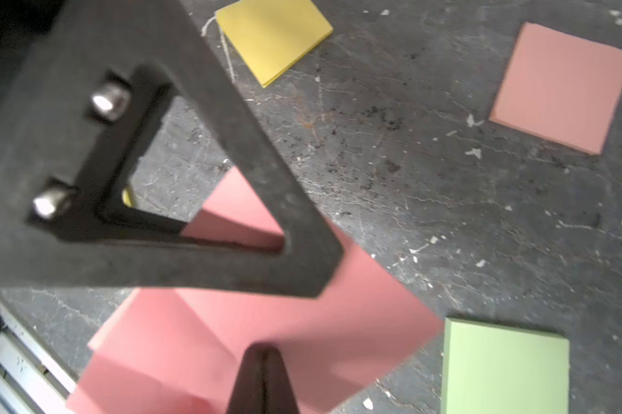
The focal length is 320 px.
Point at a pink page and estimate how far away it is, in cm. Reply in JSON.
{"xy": [566, 76], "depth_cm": 24.5}
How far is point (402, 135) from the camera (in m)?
0.265
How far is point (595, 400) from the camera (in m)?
0.227
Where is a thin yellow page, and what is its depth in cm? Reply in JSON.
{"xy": [273, 24], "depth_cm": 28.8}
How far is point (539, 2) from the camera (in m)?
0.258
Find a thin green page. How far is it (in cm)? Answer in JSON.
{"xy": [503, 366], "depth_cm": 23.1}
